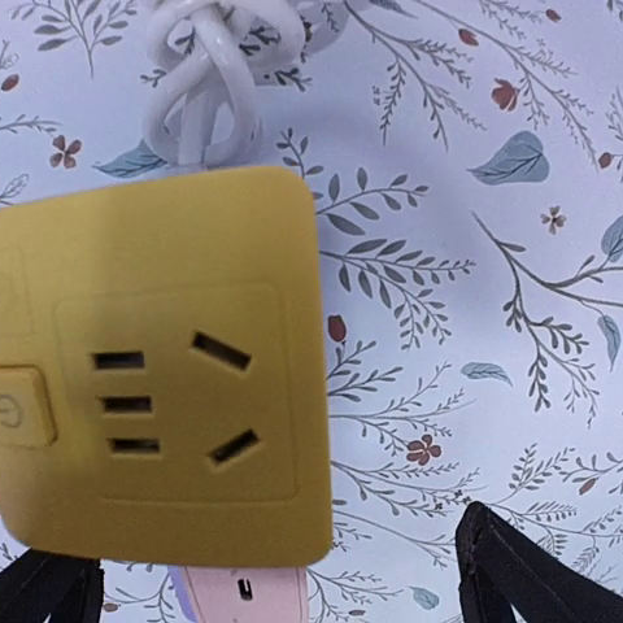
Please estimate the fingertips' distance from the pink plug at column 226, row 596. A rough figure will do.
Distance is 19mm.
